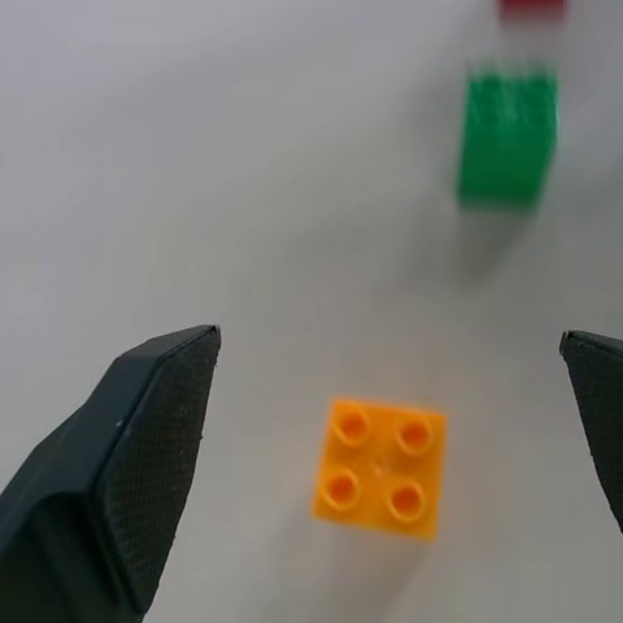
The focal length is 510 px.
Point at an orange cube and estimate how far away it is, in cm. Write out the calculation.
Location: (380, 469)
Endpoints: (372, 528), (395, 405)
Size in the image = sqrt((395 - 372)^2 + (528 - 405)^2) = 125 px
Actual size ≈ 3.2 cm
Distance = focal length * actual size / size in the image = 510 * 3.2 / 125 = 13.1 cm
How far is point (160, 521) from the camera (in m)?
0.072
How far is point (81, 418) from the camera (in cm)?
6.5
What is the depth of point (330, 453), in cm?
14.0
